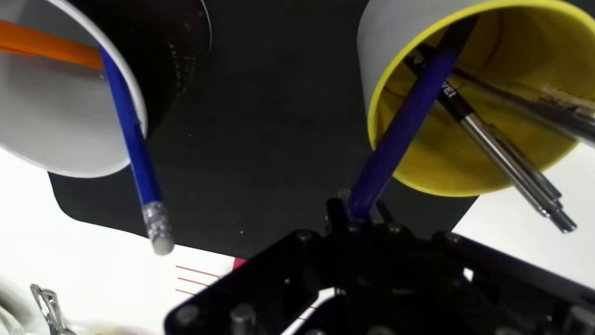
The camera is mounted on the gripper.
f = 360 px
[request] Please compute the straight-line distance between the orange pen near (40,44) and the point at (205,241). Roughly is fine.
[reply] 253 millimetres
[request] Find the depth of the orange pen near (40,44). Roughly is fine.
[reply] 158 millimetres
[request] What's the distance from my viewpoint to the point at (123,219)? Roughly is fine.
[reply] 366 millimetres
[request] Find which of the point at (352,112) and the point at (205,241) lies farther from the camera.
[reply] the point at (205,241)
